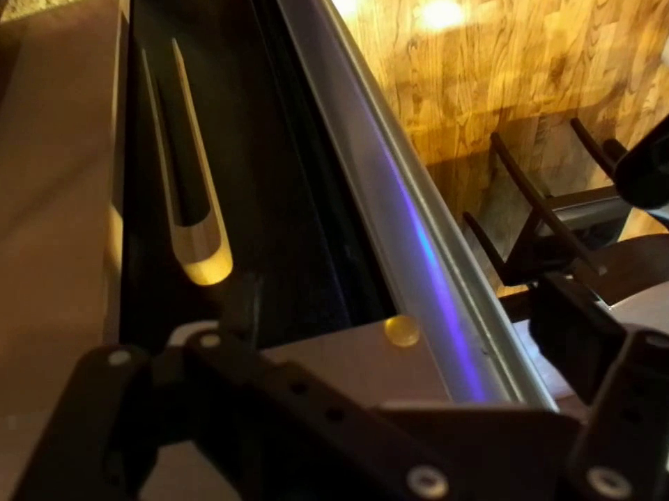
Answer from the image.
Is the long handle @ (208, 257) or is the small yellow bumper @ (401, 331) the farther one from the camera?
The farther one is the long handle.
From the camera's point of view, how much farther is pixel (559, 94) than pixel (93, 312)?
Close to 194.7 centimeters.
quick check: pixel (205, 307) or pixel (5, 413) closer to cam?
Pixel (5, 413) is nearer the lens.
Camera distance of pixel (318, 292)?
Approximately 25.0 centimeters.
